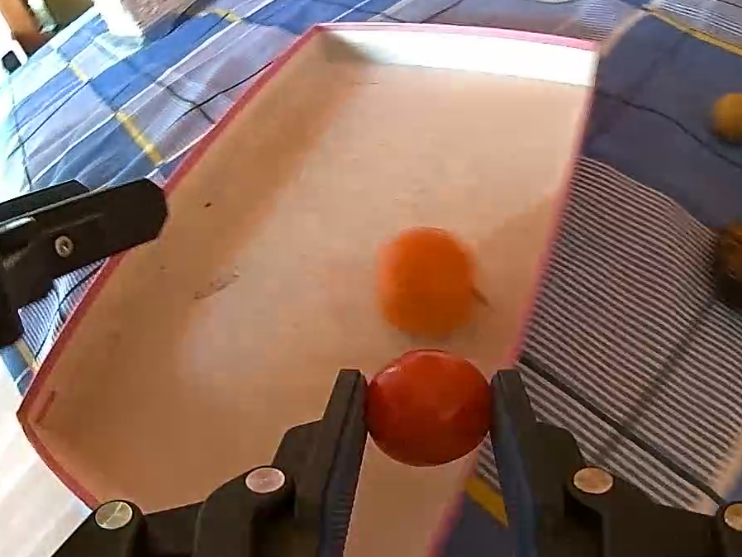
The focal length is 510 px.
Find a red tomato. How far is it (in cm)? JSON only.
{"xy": [430, 403], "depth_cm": 11.1}
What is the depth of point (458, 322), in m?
0.19
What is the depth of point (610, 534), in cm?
6.5
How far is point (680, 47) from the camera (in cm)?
28.7
